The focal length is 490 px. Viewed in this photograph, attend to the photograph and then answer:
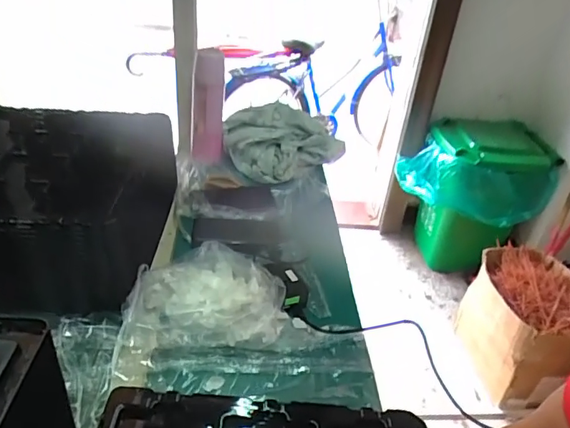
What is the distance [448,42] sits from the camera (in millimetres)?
2156

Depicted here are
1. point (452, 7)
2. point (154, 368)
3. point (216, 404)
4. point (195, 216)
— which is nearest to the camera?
point (216, 404)

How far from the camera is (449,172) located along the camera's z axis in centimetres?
187.8

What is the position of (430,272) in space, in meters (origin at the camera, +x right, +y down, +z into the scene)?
(0.625, 0.253, 2.102)

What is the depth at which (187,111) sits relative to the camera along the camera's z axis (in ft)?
2.91

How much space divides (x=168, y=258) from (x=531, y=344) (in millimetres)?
1117

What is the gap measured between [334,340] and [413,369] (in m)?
1.03

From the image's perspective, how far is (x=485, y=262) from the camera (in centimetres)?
165.1

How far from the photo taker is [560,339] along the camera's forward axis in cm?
142.1

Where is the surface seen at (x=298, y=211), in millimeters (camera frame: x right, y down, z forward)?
(25, -4, 914)

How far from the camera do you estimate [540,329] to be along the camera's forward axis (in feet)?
4.61

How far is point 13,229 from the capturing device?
2.010 ft

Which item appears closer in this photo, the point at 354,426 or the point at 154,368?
the point at 354,426

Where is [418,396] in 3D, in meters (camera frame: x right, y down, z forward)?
(0.426, 0.581, 1.559)

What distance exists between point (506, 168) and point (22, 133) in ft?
5.57

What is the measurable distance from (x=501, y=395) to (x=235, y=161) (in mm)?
1130

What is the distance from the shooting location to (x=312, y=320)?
2.444ft

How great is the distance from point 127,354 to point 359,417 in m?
0.30

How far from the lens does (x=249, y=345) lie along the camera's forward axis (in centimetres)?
64.3

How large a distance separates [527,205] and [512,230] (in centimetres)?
23.1

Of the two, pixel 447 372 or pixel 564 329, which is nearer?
pixel 564 329

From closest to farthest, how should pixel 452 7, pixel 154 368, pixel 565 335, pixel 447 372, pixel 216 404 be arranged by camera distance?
pixel 216 404
pixel 154 368
pixel 565 335
pixel 447 372
pixel 452 7

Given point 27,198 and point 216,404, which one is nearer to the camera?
point 216,404
